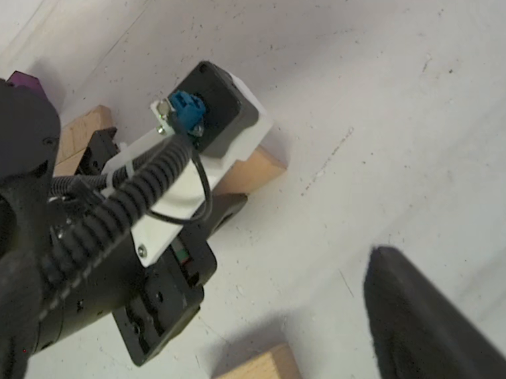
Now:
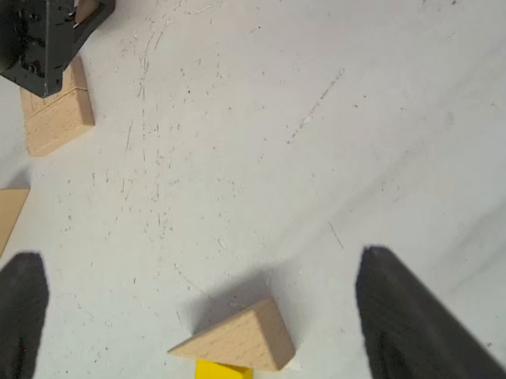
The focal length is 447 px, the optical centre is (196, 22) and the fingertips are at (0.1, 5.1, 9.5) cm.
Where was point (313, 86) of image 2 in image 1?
[325, 143]
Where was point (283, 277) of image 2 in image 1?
[297, 324]
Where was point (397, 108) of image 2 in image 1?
[401, 165]
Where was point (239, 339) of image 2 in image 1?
out of view
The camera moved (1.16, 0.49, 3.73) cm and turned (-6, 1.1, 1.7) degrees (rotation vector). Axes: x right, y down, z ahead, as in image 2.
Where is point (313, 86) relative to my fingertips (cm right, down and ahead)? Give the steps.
Same point in image 1: (325, 143)
Lens distortion: small
Corrected for the turn = (325, 143) rotated by (6, -1.1, -1.7) degrees = (316, 90)
Disparity in y = 90 - 86 = 4 px, too small to triangulate
Depth ~ 28.1 cm
Right of the camera ~ 7.4 cm
Down from the camera ~ 3.8 cm
Offset = (right, down, depth) - fingertips = (7.4, 3.8, 28.1) - (0.1, 5.1, 9.5) = (7.3, -1.3, 18.6) cm
Would closing now pinch that exact spot? no
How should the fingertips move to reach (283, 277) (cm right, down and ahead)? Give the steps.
Same point in image 1: (297, 324)
Lens distortion: small, but non-square pixels can throw off triangulation
Depth ~ 26.1 cm
Right of the camera ~ 5.1 cm
Down from the camera ~ 13.9 cm
Offset = (right, down, depth) - fingertips = (5.1, 13.9, 26.1) - (0.1, 5.1, 9.5) = (5.0, 8.8, 16.6) cm
Would closing now pinch that exact spot? no
